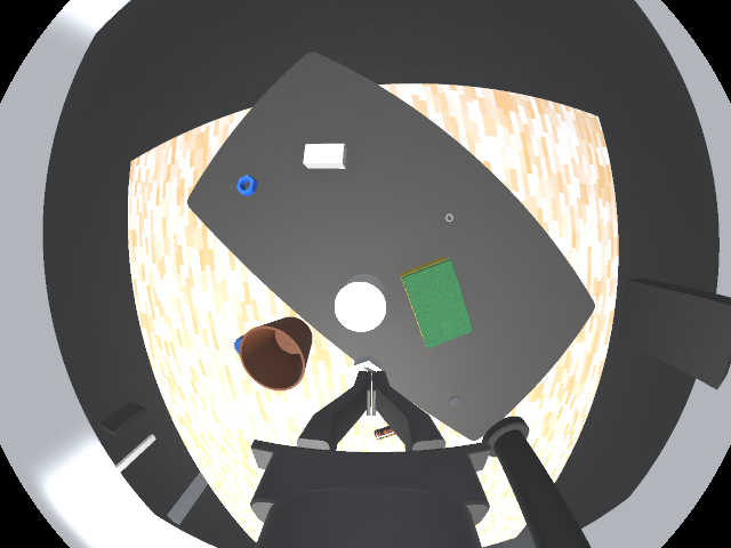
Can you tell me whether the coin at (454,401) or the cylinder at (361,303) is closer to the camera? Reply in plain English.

Between the coin at (454,401) and the cylinder at (361,303), the one that comes first in depth is the cylinder.

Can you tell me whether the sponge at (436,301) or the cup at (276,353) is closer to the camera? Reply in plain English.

Between the sponge at (436,301) and the cup at (276,353), the one that comes first in depth is the sponge.

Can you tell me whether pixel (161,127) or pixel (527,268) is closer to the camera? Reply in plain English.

Between pixel (161,127) and pixel (527,268), the one that comes first in depth is pixel (527,268).

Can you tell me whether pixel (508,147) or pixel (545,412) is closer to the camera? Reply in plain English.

Between pixel (508,147) and pixel (545,412), the one that comes first in depth is pixel (508,147).

